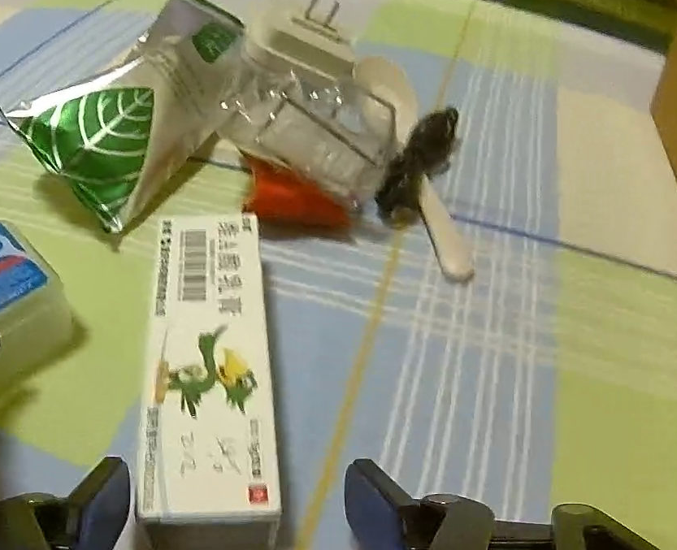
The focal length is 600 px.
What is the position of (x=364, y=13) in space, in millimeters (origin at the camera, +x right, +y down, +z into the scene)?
(27, -209, 457)

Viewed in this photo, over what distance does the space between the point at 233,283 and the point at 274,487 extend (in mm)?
77

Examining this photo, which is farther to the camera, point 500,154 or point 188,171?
point 500,154

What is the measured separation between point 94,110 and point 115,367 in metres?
0.126

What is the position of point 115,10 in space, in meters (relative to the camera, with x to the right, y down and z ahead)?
(-0.173, -0.221, 0.442)

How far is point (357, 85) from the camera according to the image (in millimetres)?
332

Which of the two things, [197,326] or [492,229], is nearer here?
[197,326]

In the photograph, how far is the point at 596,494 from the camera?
19.1 cm

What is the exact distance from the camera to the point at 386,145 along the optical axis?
0.289 meters

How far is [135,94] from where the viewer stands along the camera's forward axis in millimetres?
268

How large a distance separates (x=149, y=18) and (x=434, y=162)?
0.272 metres

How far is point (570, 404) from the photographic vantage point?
218 mm

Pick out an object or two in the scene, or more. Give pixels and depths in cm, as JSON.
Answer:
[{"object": "ointment box", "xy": [210, 382], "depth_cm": 17.5}]

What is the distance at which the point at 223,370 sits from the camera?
0.179m

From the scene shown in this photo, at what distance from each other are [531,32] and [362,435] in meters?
0.404

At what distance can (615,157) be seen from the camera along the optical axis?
0.345 meters

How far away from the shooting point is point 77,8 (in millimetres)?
447

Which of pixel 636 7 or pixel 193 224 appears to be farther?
pixel 636 7
